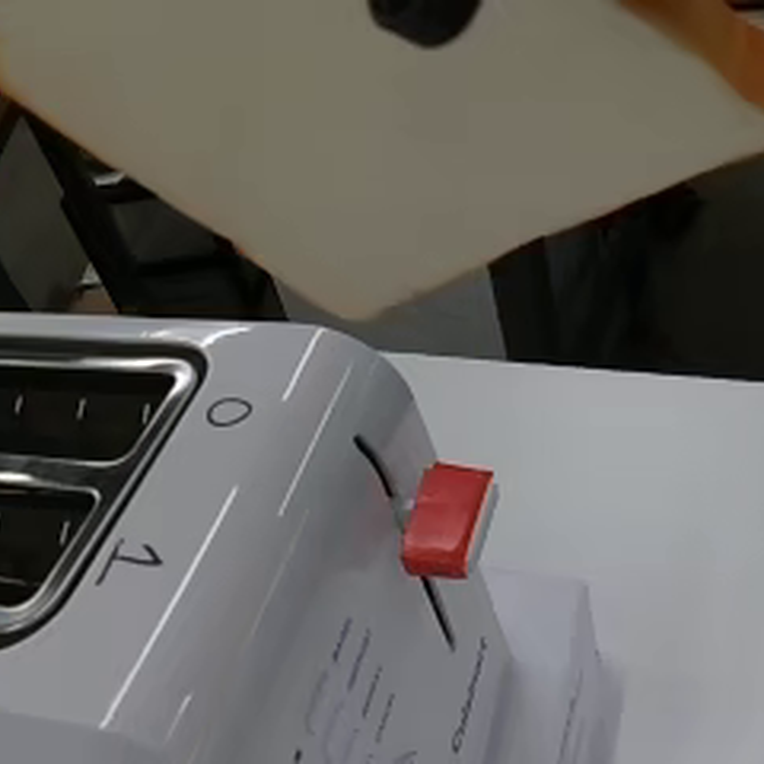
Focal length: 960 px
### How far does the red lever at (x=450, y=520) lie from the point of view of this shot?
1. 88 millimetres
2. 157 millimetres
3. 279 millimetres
3. 279 millimetres

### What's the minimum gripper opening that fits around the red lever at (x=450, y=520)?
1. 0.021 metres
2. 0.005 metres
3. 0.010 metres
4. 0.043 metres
1. 0.021 metres

